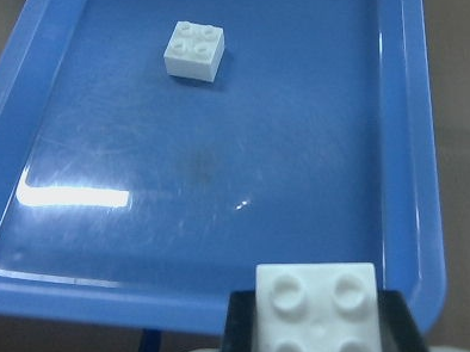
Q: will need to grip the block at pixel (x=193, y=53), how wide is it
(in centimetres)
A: 3.6 cm
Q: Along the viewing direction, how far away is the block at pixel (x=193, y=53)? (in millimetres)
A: Depth: 362 mm.
